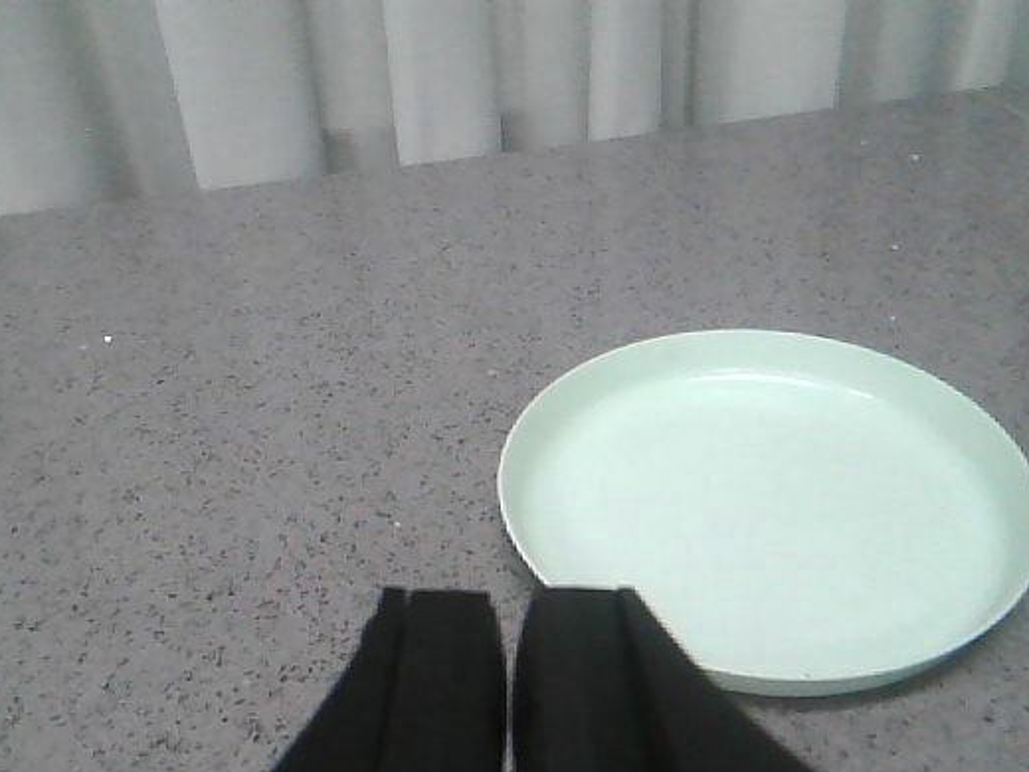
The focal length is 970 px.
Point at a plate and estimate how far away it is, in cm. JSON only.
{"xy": [818, 513], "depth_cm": 34.8}
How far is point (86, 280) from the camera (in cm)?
54.5
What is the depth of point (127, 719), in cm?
30.3
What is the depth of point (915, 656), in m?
0.293
